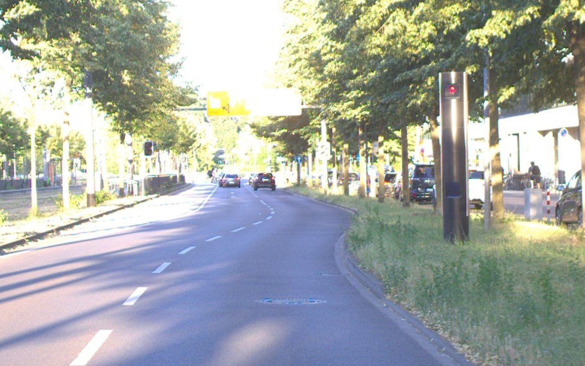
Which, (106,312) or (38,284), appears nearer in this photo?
(106,312)

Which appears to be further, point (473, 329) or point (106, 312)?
point (106, 312)

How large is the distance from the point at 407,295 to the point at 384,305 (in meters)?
0.69

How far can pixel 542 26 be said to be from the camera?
26.1 m

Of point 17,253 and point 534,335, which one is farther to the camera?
point 17,253

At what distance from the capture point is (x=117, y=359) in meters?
14.1

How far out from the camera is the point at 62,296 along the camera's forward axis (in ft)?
70.5

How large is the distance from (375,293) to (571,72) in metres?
8.74

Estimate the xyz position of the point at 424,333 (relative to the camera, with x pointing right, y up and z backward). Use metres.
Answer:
(1.30, -1.48, -16.41)

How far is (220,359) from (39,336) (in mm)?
2800

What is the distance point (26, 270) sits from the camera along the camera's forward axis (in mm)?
27236

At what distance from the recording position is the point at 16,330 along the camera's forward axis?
656 inches

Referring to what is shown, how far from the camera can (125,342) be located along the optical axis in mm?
15640

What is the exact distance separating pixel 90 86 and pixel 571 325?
44.9m

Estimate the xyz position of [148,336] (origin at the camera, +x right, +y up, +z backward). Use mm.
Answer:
(-1385, -1469, -15977)

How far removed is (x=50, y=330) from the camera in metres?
16.7

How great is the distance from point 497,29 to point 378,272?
886 cm

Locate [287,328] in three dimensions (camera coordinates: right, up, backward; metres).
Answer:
(-0.05, -1.48, -17.06)

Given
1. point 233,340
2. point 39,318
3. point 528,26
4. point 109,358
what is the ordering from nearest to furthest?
point 109,358, point 233,340, point 39,318, point 528,26

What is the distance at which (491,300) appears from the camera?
16.9 metres

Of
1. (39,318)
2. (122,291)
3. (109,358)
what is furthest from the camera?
(122,291)

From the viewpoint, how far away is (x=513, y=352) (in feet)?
43.9

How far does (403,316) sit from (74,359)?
5461 millimetres
